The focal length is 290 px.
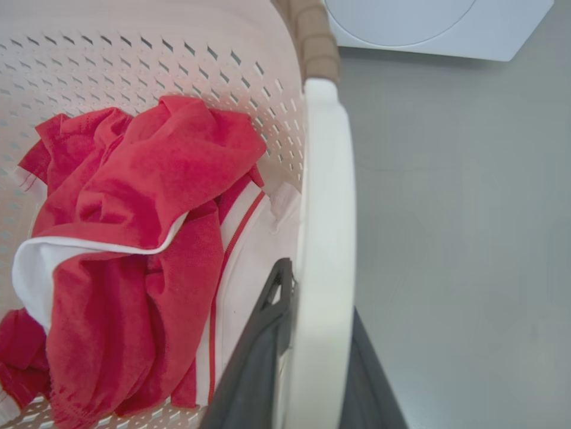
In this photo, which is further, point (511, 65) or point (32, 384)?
point (511, 65)

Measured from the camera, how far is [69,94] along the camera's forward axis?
0.195m

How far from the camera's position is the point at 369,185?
223 mm

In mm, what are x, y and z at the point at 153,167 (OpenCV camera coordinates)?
(-64, -23, 146)

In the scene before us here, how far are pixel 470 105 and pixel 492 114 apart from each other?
16 mm

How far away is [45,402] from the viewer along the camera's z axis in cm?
16.8

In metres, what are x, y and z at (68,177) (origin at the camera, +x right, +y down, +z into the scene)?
(-0.157, -0.026, 0.216)

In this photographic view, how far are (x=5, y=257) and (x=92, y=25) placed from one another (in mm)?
208

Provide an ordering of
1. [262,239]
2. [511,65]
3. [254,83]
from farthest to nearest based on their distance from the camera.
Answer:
[511,65] > [262,239] > [254,83]

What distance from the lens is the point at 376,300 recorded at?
0.696 feet

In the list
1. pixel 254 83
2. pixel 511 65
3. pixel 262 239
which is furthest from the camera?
pixel 511 65

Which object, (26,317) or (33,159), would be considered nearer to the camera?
(26,317)

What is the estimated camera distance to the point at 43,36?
0.151m

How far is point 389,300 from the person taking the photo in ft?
0.691

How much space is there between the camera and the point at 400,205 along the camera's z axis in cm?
21.6

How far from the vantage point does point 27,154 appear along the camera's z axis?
23.2cm

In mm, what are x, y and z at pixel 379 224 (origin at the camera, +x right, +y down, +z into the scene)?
(71, 8, 218)

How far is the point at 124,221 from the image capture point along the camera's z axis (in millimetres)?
145

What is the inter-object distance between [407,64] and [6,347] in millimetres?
313

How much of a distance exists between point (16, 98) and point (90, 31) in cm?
10.4

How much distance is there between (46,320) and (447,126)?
0.275 metres

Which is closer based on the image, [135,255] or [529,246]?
[135,255]

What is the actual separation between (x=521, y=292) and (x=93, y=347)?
260 millimetres
